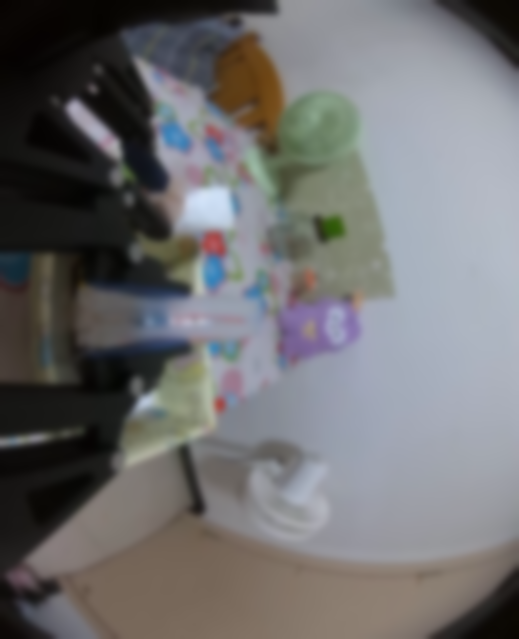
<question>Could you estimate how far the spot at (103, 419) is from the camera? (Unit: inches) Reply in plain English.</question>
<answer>Roughly 2.4in.</answer>
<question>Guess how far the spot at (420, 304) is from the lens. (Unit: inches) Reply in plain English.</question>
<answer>I'd estimate 20.6in.</answer>
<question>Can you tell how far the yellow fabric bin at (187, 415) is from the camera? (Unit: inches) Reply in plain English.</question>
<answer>Looks like 9.6in.</answer>
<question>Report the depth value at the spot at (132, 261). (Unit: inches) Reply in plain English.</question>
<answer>3.0in or so.</answer>
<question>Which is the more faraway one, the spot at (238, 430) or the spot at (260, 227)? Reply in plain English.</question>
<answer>Looks like the spot at (238, 430).</answer>
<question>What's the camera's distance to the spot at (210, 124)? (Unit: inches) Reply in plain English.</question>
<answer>Close to 17.6in.</answer>
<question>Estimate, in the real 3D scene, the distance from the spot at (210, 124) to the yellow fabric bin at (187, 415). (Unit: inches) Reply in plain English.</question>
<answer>approx 23.5in</answer>
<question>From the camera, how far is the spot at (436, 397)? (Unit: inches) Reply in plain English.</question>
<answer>Somewhere near 19.5in.</answer>
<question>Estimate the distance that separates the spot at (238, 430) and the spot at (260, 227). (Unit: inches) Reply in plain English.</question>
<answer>About 28.0in.</answer>
